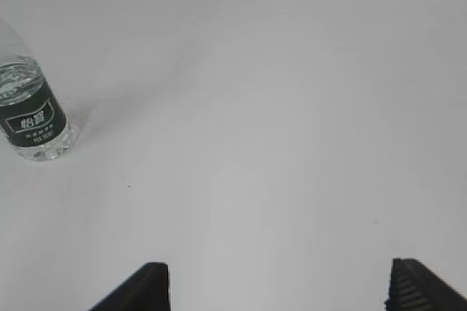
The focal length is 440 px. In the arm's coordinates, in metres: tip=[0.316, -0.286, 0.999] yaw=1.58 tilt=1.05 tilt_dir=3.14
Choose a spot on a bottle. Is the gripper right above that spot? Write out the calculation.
Bottle: pixel (28, 104)
Spot straight below the gripper: below the image
Error right in the image ~ -0.205 m
Error up in the image ~ 0.242 m
Image right, in the arm's axes = (cos(yaw), sin(yaw)) = (cos(1.58), sin(1.58)) = (-0.009, 1.000)
Image up, in the arm's axes = (-sin(yaw), cos(yaw)) = (-1.000, -0.009)
Move = error right * image right + error up * image up = -0.205 * (-0.009, 1.000) + 0.242 * (-1.000, -0.009) = (-0.240, -0.207) m
Target = tip + move = (0.316, -0.286) + (-0.240, -0.207) = (0.076, -0.493) m
Length of the move = sqrt((-0.240)**2 + (-0.207)**2) = 0.317 m
Lined up (within 0.02 m)? 0.317 >= 0.02, so no
